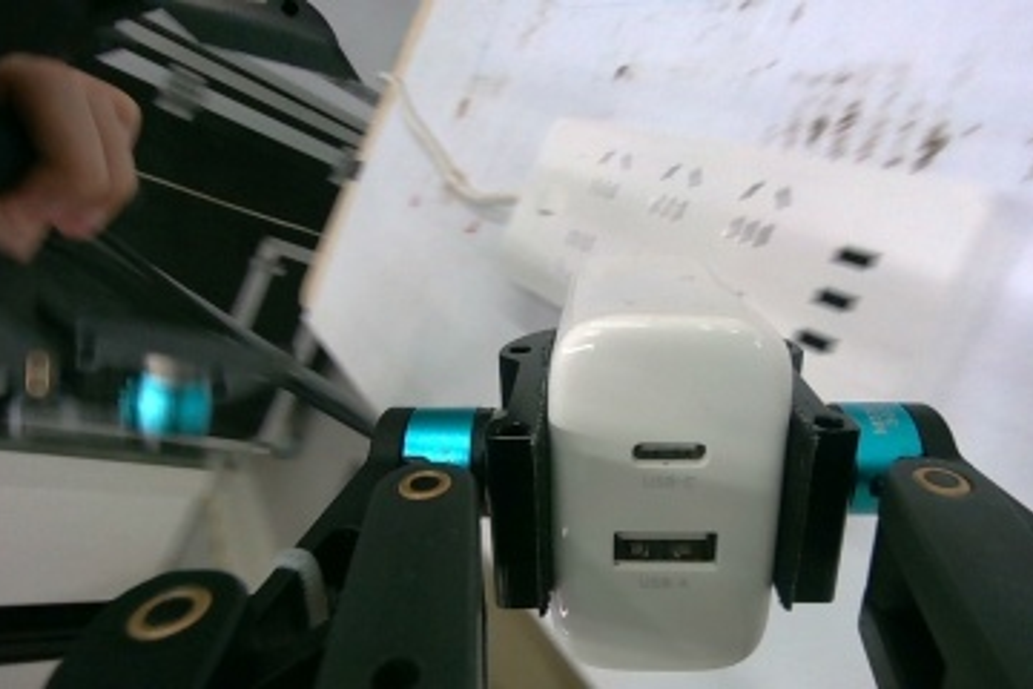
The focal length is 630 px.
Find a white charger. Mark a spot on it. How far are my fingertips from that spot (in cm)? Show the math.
Where the fingertips would meet: at (627, 392), depth ≈ 11.2 cm
White charger: at (670, 366), depth ≈ 7.8 cm
Ahead = object depth − fingertip depth = 7.8 − 11.2 = -3.4 cm
Right of the fingertips ≈ 0.3 cm
Down from the fingertips ≈ -0.6 cm
Distance = √(ahead² + right² + down²) = √((-3.4)² + 0.3² + (-0.6)²) = 3.5 cm
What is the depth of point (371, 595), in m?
0.055
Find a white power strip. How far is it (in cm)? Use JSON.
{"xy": [856, 251], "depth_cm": 18.8}
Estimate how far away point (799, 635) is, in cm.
20.0
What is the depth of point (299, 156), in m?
1.514
